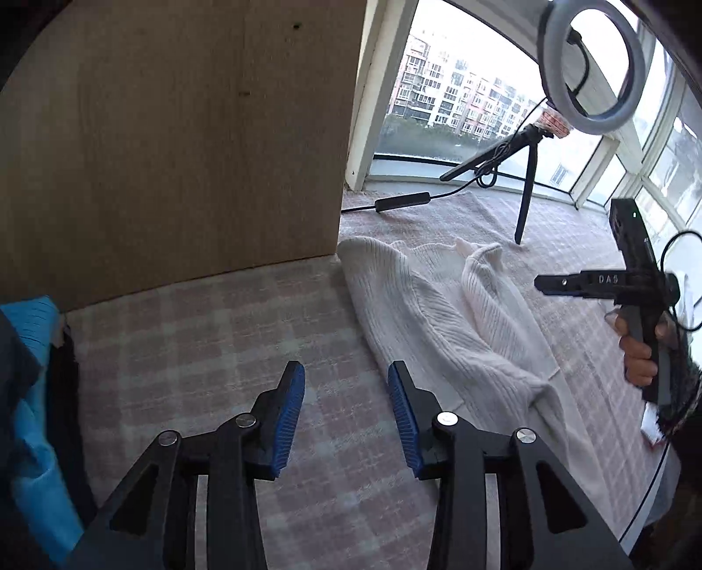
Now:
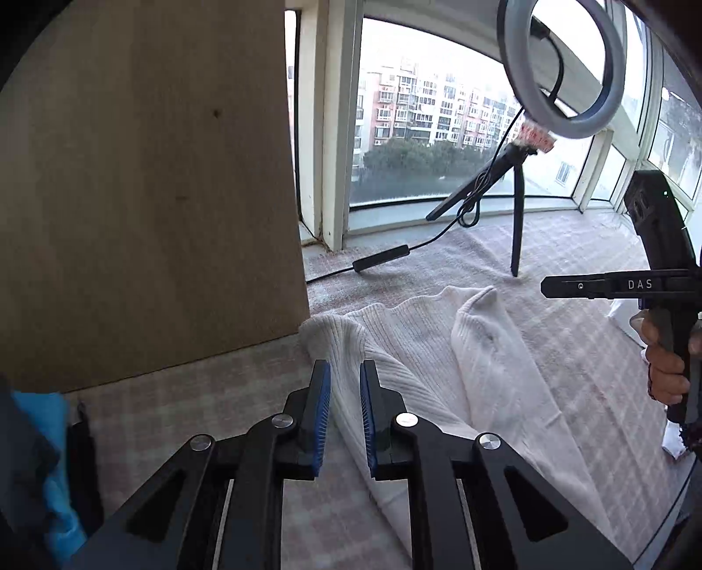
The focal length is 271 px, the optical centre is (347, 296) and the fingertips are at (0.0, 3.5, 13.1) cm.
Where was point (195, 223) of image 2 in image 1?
[252, 125]
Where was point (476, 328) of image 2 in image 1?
[483, 278]
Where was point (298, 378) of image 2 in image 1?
[323, 298]
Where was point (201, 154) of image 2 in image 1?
[273, 60]
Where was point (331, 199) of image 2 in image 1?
[360, 143]
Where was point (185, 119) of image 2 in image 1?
[265, 20]
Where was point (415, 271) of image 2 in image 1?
[430, 221]
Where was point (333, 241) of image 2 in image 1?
[356, 181]
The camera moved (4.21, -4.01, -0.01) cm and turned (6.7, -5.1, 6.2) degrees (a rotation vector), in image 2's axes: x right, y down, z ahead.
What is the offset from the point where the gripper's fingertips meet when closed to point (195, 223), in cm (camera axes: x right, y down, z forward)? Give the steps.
In image 1: (252, 125)
Lens distortion: large, but it has little effect on this depth
With the camera's turn undone = (252, 125) rotated by (-6.7, 5.1, -6.2) degrees = (269, 179)
Disparity in x = 269 - 195 = 74 px
Pixels from centre = 269 - 347 = -78 px
Depth = (focal length · move right - pixels from centre · move ahead) / disparity = (271 · 4.21 - (-78) · (-0.01)) / 74 = (1140.91 - 0.78) / 74 = 1140.13 / 74 = 15.4 cm
Right of the camera ≈ -10.0 cm
Down from the camera ≈ -4.8 cm
Offset = (right, down, depth) - fingertips = (-10.0, -4.8, 15.4) - (0.0, 3.5, 13.1) = (-10.0, -8.3, 2.3) cm
Would closing now pinch that exact spot? no
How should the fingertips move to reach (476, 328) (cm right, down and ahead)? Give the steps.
In image 1: (483, 278)
Lens distortion: too large to triangulate
Depth by eye ≈ 25.8 cm
Right of the camera ≈ 13.5 cm
Down from the camera ≈ 3.3 cm
Offset = (right, down, depth) - fingertips = (13.5, 3.3, 25.8) - (0.0, 3.5, 13.1) = (13.5, -0.2, 12.7) cm
Would closing now pinch that exact spot? no
